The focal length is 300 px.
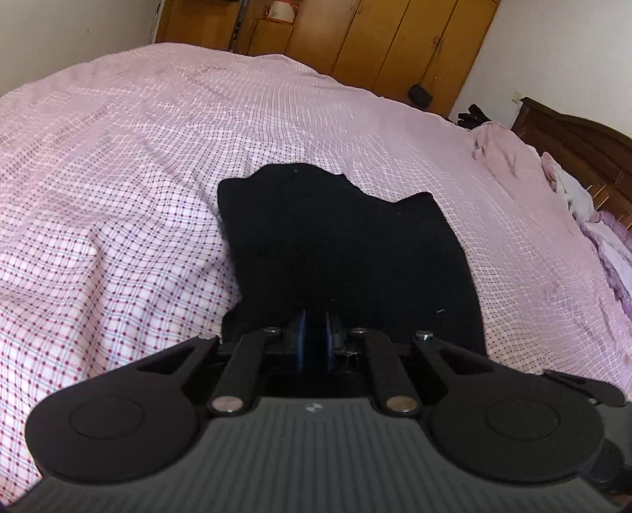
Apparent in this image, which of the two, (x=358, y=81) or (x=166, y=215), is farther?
(x=358, y=81)

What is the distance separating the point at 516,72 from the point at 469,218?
271.0 cm

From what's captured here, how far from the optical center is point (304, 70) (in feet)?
3.44

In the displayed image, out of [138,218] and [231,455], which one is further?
[138,218]

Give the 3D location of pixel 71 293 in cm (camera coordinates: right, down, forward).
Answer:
(-15.6, 2.8, 13.9)

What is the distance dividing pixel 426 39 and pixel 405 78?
0.53 m

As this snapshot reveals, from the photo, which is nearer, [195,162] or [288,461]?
[288,461]

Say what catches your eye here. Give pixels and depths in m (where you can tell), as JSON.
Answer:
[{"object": "pink checked bedspread", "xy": [119, 221], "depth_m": 0.199}, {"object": "small black garment", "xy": [340, 245]}, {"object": "dark wooden headboard", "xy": [573, 134]}]

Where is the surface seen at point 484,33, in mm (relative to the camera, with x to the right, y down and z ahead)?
(1871, -2424, 2264)

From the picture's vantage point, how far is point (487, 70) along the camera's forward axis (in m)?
2.34

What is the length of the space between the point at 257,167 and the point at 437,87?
3.20 m

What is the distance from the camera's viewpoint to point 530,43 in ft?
5.64

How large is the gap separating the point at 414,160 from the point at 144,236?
0.55m

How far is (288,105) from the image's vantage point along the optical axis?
0.62 metres

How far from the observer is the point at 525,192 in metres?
0.87

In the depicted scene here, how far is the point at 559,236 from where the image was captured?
637 mm

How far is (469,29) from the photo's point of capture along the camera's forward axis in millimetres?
2256

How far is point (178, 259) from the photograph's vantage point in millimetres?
199
